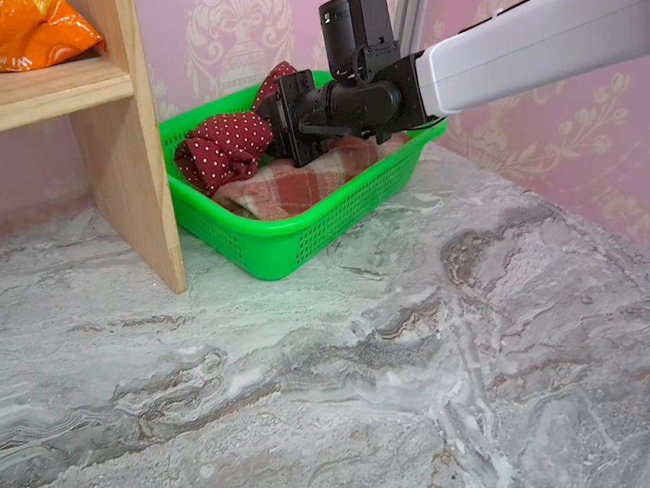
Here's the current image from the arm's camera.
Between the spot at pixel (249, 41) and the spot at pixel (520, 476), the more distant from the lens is the spot at pixel (249, 41).
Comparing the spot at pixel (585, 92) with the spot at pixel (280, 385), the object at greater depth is the spot at pixel (585, 92).
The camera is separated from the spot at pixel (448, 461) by 33.7 cm.
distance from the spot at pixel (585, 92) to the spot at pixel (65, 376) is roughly 72.4 cm
